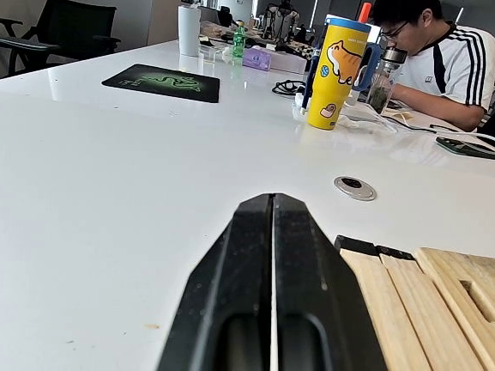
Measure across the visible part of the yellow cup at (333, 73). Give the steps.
Actual size ≈ 8.0 cm
Edge pixels: (317, 70), (354, 78)
Size in the image = √((354 - 317)² + (78 - 70)²) = 38 px
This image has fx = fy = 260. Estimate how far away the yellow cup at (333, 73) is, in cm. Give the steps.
Distance from the camera = focal length × actual size / size in the image = 260 × 8.0 / 38 = 54.7 cm
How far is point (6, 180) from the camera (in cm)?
24.4
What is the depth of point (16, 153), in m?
0.284
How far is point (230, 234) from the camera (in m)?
0.072
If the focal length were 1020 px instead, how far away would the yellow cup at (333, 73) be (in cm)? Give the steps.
Distance from the camera = focal length × actual size / size in the image = 1020 × 8.0 / 38 = 214.7 cm
